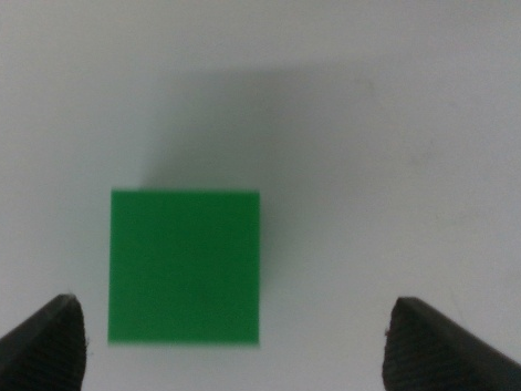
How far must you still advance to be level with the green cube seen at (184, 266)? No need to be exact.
The green cube seen at (184, 266) is 2 inches ahead.

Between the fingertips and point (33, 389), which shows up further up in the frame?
The fingertips are further up in the frame.

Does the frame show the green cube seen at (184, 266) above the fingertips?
Yes.

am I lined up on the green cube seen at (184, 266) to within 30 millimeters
Yes.

